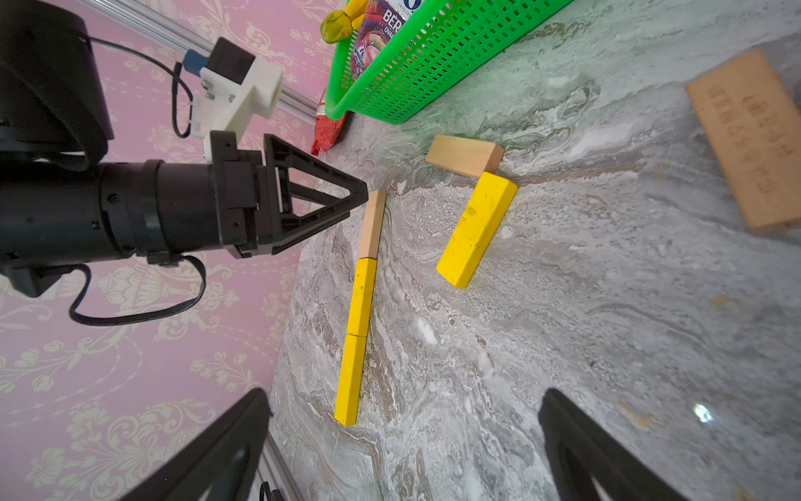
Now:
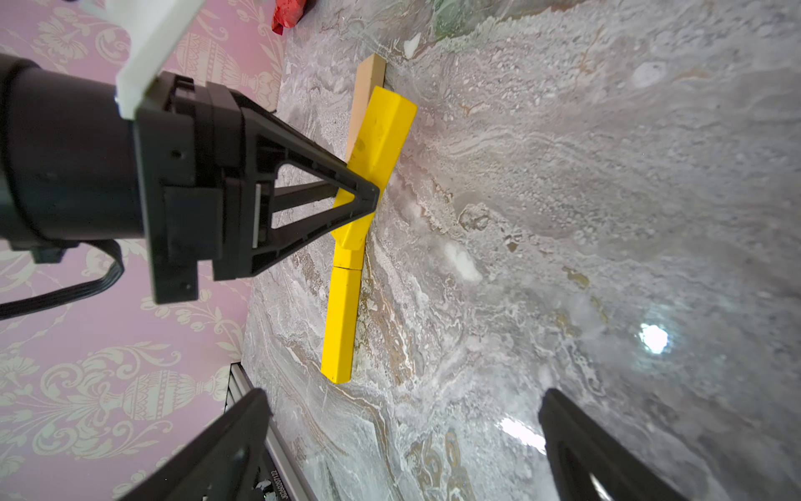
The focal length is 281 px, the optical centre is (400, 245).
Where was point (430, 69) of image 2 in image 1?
[411, 204]
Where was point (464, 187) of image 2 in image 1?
[428, 282]
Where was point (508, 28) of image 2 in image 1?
[450, 191]
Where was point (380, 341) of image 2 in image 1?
[377, 390]
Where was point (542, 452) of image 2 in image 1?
[467, 455]
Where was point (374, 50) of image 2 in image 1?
[379, 184]
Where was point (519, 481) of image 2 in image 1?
[455, 477]
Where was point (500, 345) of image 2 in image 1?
[446, 386]
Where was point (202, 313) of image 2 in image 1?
[237, 375]
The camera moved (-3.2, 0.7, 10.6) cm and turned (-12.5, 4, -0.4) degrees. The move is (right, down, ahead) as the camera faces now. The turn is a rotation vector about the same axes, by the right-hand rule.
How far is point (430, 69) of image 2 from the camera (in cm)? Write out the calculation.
Match in image 1: (411, 204)
Lens distortion: small, but non-square pixels can throw off triangulation
Depth by eye ≈ 21.4 cm
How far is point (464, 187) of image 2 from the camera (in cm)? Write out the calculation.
Match in image 1: (428, 282)
Lens distortion: small
Without the rotation = (428, 282) rotated by (12.5, -4, 0.4) degrees = (408, 220)
Disparity in x = 408 − 464 = -56 px
Pixels from centre = 408 − 400 = 8 px
Depth = (focal length × move right − pixels from centre × move ahead) / disparity = (281 × (-3.2) − 8 × 10.6) / (-56) = (-899.2 − 84.8) / (-56) = -984 / (-56) = 17.6 cm
